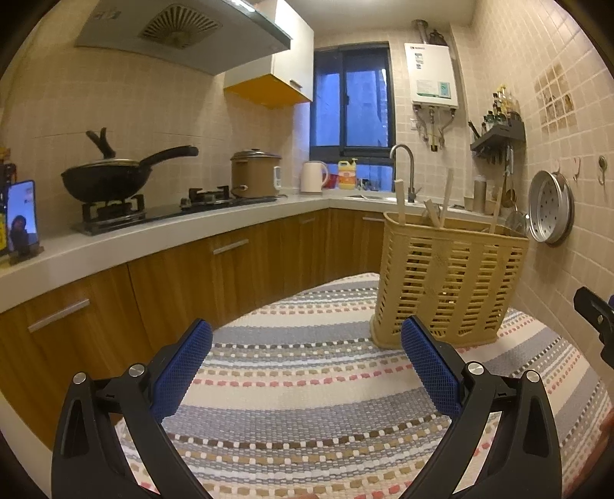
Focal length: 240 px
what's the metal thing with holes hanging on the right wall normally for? It's a colander, used to drain water from food.
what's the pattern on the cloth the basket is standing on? Stripes with dashed, woven-looking bands
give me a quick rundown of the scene It's a kitchen with tiled walls, wood-fronted cabinets and a light countertop holding a stove, a pan and a pot. A plastic basket with utensils sticking out stands on a striped cloth in front. There's a dark-framed window at the back, and two black gripper fingers with blue pads are in the foreground.
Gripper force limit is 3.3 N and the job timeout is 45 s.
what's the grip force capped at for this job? The grip force is capped at 3.3 N.
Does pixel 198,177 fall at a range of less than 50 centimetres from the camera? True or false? false
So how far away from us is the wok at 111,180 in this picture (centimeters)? The depth is 42.1 centimetres.
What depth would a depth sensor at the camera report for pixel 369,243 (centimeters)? 120.8 centimetres, roughly.
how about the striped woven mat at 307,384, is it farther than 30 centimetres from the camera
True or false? false
